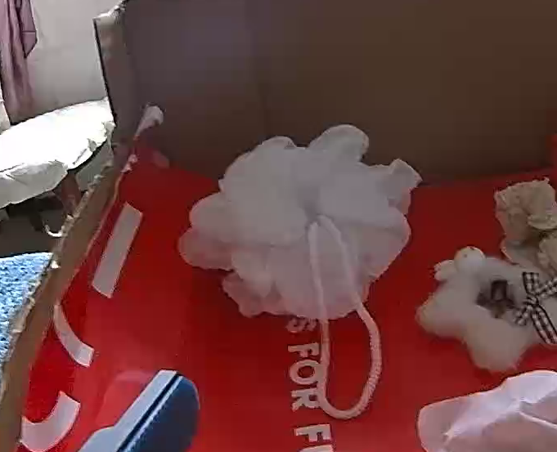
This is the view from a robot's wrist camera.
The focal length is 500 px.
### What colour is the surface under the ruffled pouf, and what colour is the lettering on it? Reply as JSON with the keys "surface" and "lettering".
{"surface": "red", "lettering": "white"}

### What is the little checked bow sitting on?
The checked bow is on a fluffy, pale thing with rounded points, at the right.

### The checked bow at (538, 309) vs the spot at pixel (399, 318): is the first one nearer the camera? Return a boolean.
true

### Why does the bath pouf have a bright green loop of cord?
The loop of cord on the pouf isn't green; it's white.

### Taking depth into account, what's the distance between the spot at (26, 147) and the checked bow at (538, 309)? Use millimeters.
I'd say 1572 millimetres.

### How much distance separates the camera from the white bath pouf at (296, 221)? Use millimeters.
Depth: 196 millimetres.

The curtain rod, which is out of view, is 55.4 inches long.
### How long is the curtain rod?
The curtain rod is 55.4 inches long.

